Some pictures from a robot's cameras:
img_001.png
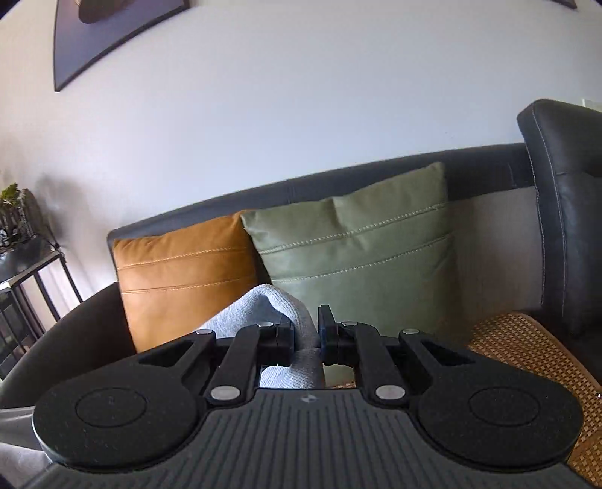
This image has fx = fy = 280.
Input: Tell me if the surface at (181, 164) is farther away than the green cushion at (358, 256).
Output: yes
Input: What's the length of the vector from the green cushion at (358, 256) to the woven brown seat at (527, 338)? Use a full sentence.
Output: The direct distance between the green cushion at (358, 256) and the woven brown seat at (527, 338) works out to 18.5 inches.
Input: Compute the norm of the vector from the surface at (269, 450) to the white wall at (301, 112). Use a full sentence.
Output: The actual distance between the surface at (269, 450) and the white wall at (301, 112) is close to 26.8 inches.
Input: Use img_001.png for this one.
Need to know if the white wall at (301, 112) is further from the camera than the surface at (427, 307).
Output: yes
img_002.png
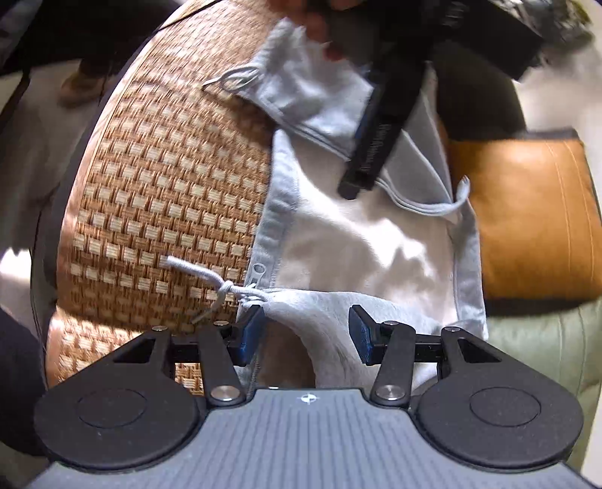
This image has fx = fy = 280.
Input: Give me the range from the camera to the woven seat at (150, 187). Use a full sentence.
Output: The woven seat at (150, 187) is at a depth of 7.3 inches.
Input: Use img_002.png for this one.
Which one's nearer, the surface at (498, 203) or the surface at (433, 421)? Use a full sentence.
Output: Between the surface at (498, 203) and the surface at (433, 421), the one more in the foreground is the surface at (433, 421).
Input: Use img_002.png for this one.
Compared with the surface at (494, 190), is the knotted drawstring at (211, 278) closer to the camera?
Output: yes
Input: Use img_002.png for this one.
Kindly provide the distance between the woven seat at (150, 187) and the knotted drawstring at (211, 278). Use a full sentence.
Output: A straight line from the woven seat at (150, 187) to the knotted drawstring at (211, 278) would be 3.4 inches long.
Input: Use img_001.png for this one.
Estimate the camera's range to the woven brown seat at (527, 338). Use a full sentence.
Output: In camera coordinates, the woven brown seat at (527, 338) has a depth of 19.0 inches.
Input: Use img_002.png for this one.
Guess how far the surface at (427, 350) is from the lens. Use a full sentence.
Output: The estimated depth of the surface at (427, 350) from the camera is 3.3 inches.
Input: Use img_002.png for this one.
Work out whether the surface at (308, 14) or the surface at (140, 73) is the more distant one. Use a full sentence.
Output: Comparing how far the surface at (308, 14) and the surface at (140, 73) are from the camera, the farther is the surface at (140, 73).
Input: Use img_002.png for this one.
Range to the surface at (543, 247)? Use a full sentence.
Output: The surface at (543, 247) lies at roughly 16.1 inches from the camera.
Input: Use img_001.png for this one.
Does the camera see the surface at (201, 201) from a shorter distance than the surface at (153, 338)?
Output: no
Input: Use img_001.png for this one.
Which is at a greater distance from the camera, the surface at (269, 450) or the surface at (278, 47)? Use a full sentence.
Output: Between the surface at (269, 450) and the surface at (278, 47), the more distant from the lens is the surface at (278, 47).
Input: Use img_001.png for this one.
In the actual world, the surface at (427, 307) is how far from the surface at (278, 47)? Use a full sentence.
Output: The distance from the surface at (427, 307) to the surface at (278, 47) is 26.7 inches.
